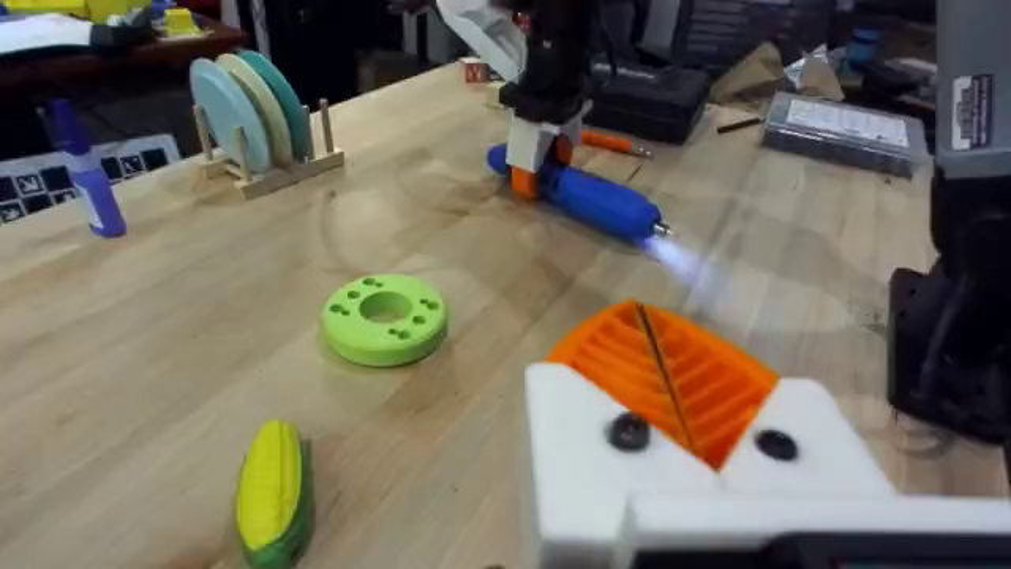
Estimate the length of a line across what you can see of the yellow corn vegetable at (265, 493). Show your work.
Actual size ~ 3.6 cm
Endpoints: (236, 493), (311, 493)
Size in pixels = 311 - 236 = 75 px
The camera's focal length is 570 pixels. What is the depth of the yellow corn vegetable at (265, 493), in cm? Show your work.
Distance = focal length * actual size / size in pixels = 570 * 3.6 / 75 = 27.4 cm
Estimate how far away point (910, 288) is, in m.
0.49
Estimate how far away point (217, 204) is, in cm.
56.0
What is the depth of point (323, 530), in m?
0.30
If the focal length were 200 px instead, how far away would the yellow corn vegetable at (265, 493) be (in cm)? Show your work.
Distance = focal length * actual size / size in pixels = 200 * 3.6 / 75 = 9.6 cm
